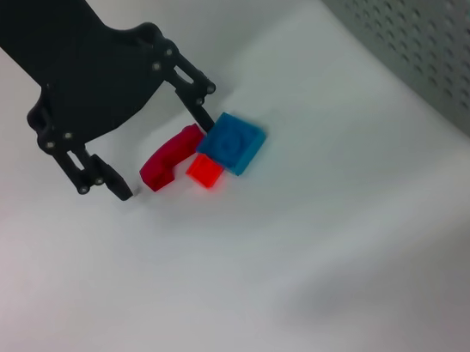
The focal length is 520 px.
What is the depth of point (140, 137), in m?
0.365
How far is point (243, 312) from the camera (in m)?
0.281
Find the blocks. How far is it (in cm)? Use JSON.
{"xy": [206, 160], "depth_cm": 32.0}
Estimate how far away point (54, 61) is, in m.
0.248
